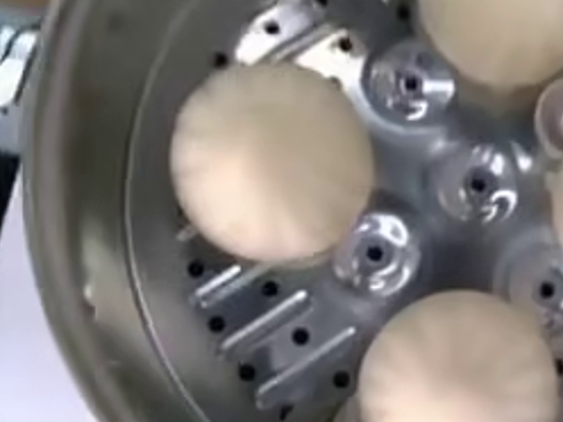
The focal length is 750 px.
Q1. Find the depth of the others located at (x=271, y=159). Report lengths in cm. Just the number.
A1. 27.0

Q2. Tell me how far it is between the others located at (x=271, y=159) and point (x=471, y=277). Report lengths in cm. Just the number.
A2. 9.5

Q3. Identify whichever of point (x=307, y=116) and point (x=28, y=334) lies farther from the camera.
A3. point (x=28, y=334)

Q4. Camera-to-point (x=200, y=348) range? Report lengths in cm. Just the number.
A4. 31.0

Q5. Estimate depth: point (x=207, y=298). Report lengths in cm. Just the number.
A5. 31.4

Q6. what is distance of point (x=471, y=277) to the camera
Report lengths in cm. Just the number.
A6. 29.6

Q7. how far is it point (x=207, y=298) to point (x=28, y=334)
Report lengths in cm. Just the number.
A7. 20.0

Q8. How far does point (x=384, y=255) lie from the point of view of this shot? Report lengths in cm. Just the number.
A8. 30.5

